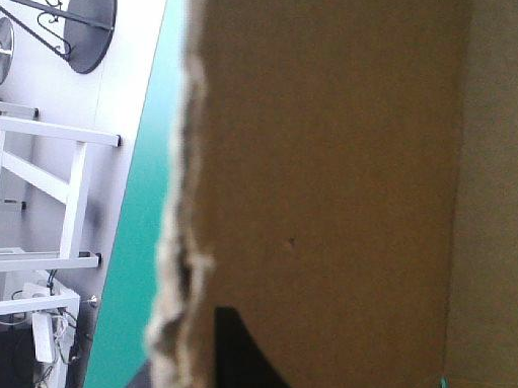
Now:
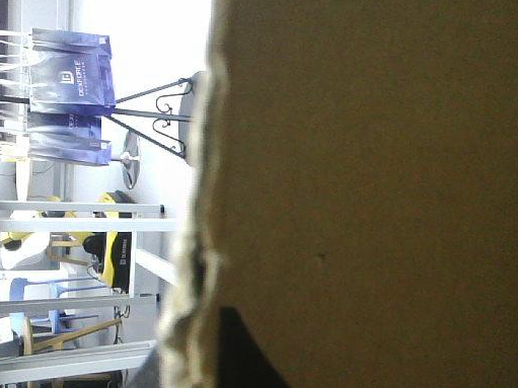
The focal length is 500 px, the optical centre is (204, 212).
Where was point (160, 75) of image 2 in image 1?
out of view
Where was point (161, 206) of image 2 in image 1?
[35, 109]
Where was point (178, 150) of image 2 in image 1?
[63, 51]
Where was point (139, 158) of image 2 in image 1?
[11, 52]
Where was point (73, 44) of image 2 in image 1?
out of view
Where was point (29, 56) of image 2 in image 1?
out of view
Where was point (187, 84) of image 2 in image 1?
out of view
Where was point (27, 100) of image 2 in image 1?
out of view
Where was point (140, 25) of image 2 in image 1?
out of view
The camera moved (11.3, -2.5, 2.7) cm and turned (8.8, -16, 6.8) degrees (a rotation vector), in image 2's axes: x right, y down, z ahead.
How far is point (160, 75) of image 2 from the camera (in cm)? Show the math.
Match in image 1: out of view, so can't triangulate
Depth by eye ≈ 309.5 cm
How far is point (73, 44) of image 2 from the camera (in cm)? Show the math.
Match in image 1: out of view, so can't triangulate
Depth by eye ≈ 253.2 cm
